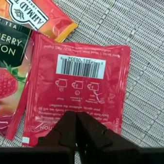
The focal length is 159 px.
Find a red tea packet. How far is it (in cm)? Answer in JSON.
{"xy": [78, 87], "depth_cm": 9.9}
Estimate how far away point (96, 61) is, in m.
0.099
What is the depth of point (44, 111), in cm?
10.0
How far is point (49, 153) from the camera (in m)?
0.036
